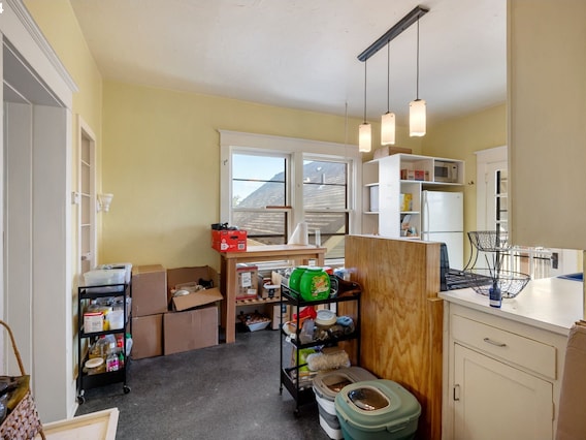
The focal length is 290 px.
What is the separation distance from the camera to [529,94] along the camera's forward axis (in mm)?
1137

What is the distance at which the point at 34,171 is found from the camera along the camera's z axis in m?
1.64

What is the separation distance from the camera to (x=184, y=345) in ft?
8.87

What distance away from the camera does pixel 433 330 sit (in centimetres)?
147

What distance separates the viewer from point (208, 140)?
332 cm

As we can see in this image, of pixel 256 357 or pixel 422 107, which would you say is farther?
pixel 256 357

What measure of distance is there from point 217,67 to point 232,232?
1539 millimetres

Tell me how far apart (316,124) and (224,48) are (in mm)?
1776

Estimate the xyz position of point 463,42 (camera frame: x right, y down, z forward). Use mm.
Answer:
(1333, -1384, 2325)

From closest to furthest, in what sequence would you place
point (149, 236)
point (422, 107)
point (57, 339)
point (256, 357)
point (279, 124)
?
point (57, 339)
point (422, 107)
point (256, 357)
point (149, 236)
point (279, 124)

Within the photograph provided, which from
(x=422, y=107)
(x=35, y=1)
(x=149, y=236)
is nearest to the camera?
(x=35, y=1)

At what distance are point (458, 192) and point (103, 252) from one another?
4.48 meters

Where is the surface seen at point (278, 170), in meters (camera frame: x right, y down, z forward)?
(-0.20, -0.64, 3.81)

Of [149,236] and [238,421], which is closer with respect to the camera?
[238,421]

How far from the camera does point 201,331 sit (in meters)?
2.77

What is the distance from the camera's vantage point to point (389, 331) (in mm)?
1734

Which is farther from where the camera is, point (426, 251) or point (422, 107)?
point (422, 107)

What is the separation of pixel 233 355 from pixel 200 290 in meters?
0.72

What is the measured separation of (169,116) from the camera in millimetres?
3145

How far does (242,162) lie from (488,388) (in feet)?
10.1

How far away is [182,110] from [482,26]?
110 inches

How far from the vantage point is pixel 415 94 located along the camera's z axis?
11.0 ft

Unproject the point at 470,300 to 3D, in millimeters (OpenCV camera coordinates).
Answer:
(817, 368, 1368)
